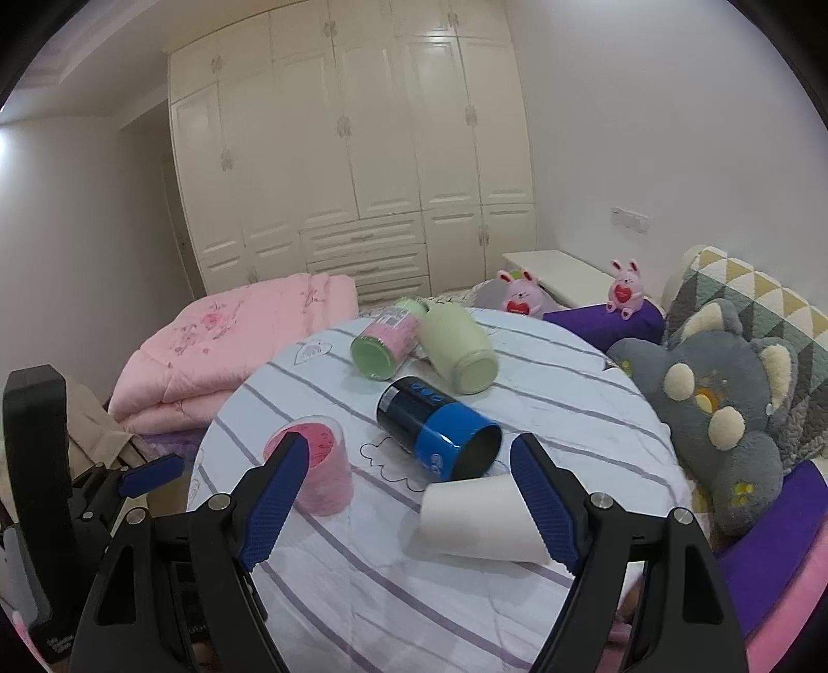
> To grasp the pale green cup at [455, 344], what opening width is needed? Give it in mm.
approx. 74mm
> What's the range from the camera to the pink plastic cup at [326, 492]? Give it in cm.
approx. 22.9cm
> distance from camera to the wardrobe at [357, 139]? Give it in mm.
approx. 1595mm
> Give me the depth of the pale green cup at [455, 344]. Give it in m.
approx. 0.360m
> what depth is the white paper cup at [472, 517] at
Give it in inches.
approx. 7.0in
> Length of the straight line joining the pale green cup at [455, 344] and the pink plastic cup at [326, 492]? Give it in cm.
approx. 21.3cm
